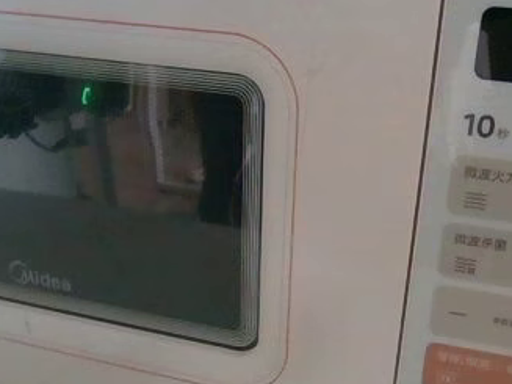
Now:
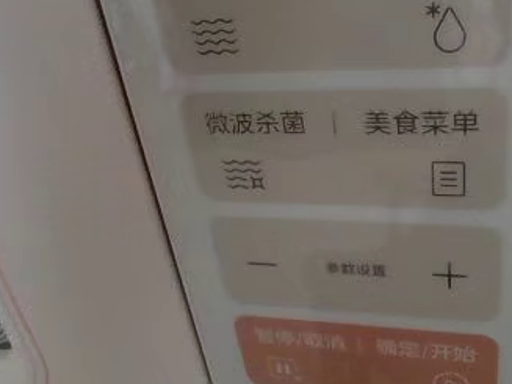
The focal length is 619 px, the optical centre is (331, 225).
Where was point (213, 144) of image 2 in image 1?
[454, 248]
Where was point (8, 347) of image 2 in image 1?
[251, 348]
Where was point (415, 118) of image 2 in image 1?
out of view
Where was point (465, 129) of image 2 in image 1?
out of view
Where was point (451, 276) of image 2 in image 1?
out of view
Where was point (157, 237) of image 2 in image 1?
[400, 291]
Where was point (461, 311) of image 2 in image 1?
out of view
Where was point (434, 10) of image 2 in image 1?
out of view
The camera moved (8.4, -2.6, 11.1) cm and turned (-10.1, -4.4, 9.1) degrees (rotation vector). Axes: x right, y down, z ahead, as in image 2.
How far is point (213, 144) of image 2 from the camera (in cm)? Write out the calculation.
In image 1: (454, 248)
Lens distortion: small
Corrected for the turn = (454, 248) rotated by (10.1, 4.4, -9.1) degrees = (499, 114)
Shift in x = 499 − 213 = 286 px
Pixels from centre = 499 − 331 = 168 px
Depth = (focal length × move right − pixels from centre × move ahead) ÷ shift = (619 × 8.4 − 168 × 11.1) ÷ 286 = (5199.6 − 1864.8) ÷ 286 = 3334.8 ÷ 286 = 11.7 cm
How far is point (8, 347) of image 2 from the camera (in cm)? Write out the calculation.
In image 1: (251, 348)
Lens distortion: small
Corrected for the turn = (251, 348) rotated by (10.1, 4.4, -9.1) degrees = (311, 244)
Shift in x = 311 − 8 = 303 px
Pixels from centre = 311 − 331 = -20 px
Depth = (focal length × move right − pixels from centre × move ahead) ÷ shift = (619 × 8.4 − (-20) × 11.1) ÷ 303 = (5199.6 − (-222)) ÷ 303 = 5421.6 ÷ 303 = 17.9 cm
